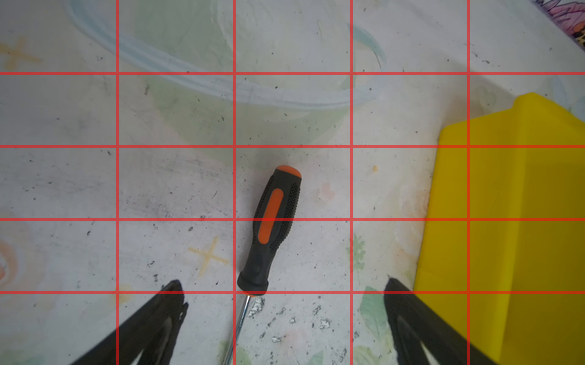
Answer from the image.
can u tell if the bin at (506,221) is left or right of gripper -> right
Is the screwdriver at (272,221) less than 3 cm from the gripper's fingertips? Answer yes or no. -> no
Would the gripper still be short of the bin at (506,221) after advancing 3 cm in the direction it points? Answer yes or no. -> yes
